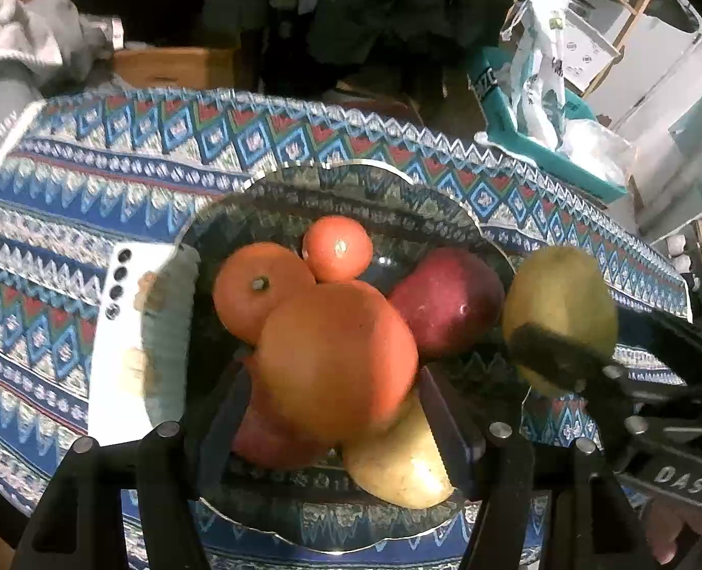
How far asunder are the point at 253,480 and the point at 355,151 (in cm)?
26.4

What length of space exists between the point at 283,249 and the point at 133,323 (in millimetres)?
118

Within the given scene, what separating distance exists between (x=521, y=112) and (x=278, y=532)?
0.614 metres

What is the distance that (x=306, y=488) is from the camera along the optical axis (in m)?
0.172

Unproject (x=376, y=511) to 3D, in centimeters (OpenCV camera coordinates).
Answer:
(2.0, 15.4, 17.4)

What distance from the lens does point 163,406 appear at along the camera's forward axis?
0.529 feet

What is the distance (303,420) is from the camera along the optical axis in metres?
0.096

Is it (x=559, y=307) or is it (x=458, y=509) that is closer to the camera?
(x=559, y=307)

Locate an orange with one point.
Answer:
(335, 359)

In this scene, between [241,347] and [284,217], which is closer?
[241,347]

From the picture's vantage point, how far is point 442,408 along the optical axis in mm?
90

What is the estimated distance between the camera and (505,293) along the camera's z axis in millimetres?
198

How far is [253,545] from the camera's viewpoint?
14.1 cm

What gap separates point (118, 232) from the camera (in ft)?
0.643

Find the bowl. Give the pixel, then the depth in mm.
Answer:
(361, 185), 214 mm

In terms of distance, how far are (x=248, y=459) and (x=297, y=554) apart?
0.086m

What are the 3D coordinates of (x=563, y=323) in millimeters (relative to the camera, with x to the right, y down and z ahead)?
(87, 15, 107)

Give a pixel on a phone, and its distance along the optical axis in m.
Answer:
(117, 344), 0.168 m

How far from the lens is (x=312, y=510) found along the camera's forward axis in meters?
0.164

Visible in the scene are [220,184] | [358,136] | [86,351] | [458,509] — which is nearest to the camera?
[458,509]
